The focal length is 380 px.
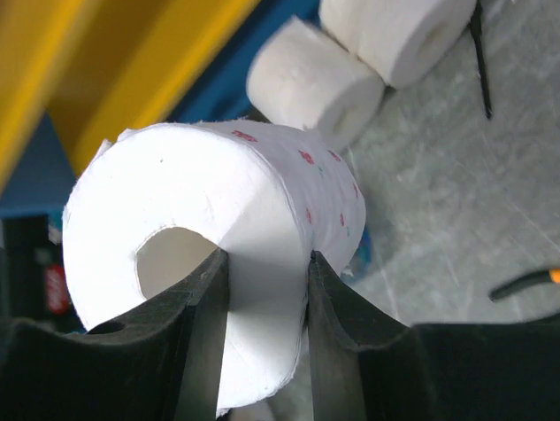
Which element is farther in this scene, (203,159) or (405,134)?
(405,134)

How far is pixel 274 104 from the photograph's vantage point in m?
0.40

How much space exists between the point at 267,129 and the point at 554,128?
12.70 inches

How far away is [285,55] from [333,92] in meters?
0.07

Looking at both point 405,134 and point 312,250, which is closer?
point 312,250

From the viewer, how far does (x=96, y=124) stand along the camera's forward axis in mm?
509

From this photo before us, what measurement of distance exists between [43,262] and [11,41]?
0.37m

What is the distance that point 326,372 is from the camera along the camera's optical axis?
7.9cm

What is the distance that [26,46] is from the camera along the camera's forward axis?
328 millimetres

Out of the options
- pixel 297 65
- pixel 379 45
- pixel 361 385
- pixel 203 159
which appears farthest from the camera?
pixel 297 65

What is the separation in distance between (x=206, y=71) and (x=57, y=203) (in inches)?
10.90

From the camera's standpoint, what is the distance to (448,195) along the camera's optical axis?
0.41 meters

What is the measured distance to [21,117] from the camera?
1.137ft

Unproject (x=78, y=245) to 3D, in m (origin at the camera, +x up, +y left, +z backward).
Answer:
(-0.014, 0.081, -0.155)

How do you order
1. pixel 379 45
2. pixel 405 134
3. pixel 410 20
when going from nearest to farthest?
pixel 410 20, pixel 379 45, pixel 405 134

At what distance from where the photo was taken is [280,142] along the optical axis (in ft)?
0.51

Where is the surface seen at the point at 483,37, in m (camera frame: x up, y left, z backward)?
(0.171, -0.202, -0.374)

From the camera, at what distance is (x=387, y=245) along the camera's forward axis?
450mm

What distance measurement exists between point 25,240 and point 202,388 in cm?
60.5

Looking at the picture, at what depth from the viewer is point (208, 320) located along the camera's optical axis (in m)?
0.10

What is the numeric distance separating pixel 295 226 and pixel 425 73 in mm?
348

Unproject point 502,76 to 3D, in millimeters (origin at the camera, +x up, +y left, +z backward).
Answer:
(130, -217, -368)

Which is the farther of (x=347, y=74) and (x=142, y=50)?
(x=142, y=50)
